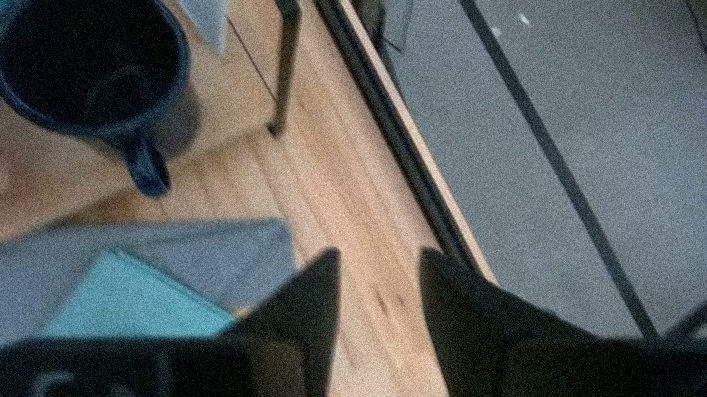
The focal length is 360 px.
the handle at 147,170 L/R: left
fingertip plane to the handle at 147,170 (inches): 4.7
